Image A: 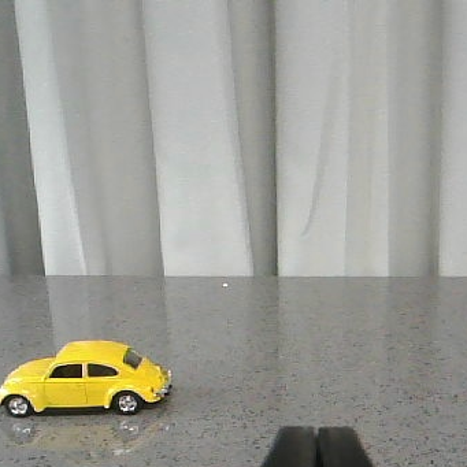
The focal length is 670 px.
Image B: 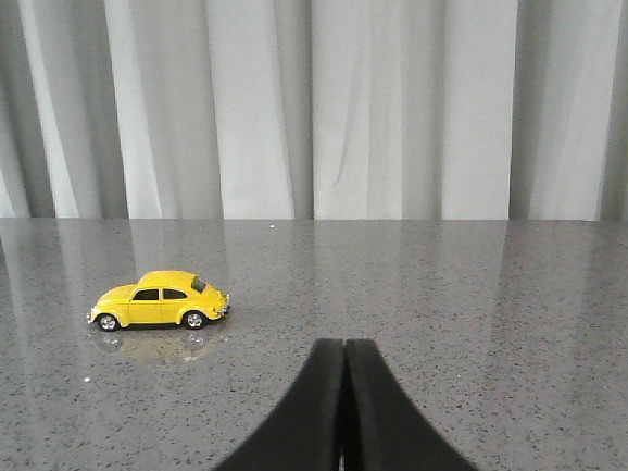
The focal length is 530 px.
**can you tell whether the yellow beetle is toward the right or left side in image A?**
Left

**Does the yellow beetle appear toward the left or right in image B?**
Left

